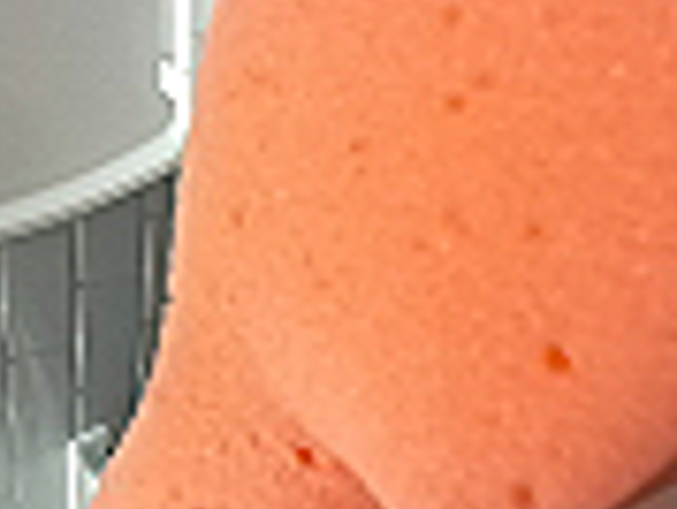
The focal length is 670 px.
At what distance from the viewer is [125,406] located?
2.936 ft

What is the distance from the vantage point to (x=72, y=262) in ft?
2.41

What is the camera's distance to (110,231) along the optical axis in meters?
0.74

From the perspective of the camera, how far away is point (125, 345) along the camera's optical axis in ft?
2.77

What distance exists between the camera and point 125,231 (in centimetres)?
75.7

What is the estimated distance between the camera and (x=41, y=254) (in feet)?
2.32

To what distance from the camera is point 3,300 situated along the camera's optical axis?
70.5cm

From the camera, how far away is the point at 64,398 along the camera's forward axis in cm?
82.5

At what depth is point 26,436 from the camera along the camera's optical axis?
818 mm

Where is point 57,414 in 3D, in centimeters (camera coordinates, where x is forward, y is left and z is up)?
(82.9, 35.2, -20.0)

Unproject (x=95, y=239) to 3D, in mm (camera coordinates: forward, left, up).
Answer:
(739, 272, 17)
